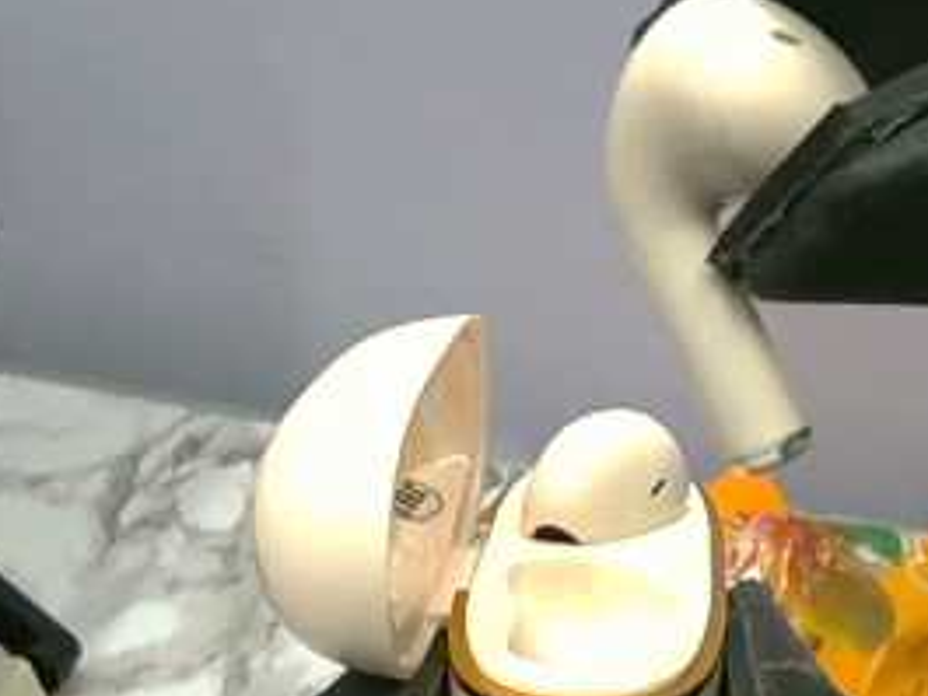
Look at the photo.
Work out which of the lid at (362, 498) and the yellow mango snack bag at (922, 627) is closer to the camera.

The lid.

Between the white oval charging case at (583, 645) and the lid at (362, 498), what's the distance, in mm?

approx 21 mm

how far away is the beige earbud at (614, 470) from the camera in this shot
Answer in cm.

Its depth is about 11.8 cm.

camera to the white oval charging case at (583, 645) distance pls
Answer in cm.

Estimated at 10.8 cm.

